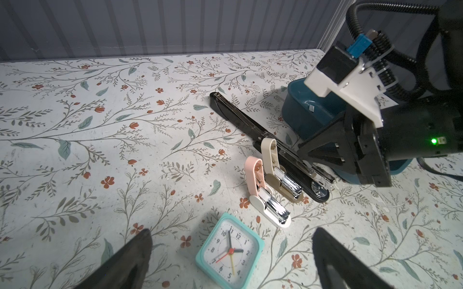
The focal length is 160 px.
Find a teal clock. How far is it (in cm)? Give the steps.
Position in the image: (229, 254)
Endpoints: (207, 238), (254, 268)
Size in the image = √((254 − 207)² + (268 − 238)²) = 56 px
Actual size ≈ 5.9 cm
Distance from the camera = focal length × actual size / size in the image = 160 × 5.9 / 56 = 16.9 cm
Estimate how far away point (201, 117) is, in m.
0.341
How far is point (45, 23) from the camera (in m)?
0.351
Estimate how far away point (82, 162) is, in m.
0.239
